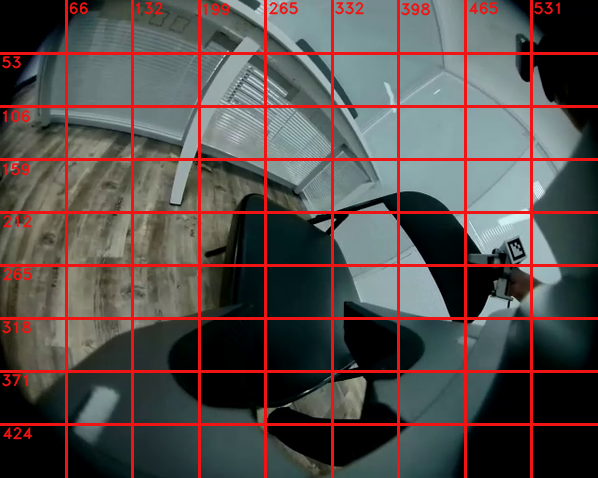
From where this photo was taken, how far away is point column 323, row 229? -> 138.7 centimeters
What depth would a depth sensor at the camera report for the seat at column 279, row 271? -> 22.7 centimeters
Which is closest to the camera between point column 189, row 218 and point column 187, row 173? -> point column 187, row 173
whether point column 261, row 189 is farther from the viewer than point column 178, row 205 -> yes
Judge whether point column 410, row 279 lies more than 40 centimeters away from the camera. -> yes
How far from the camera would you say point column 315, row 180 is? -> 153.0 centimeters
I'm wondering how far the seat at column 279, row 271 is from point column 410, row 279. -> 114.1 centimeters
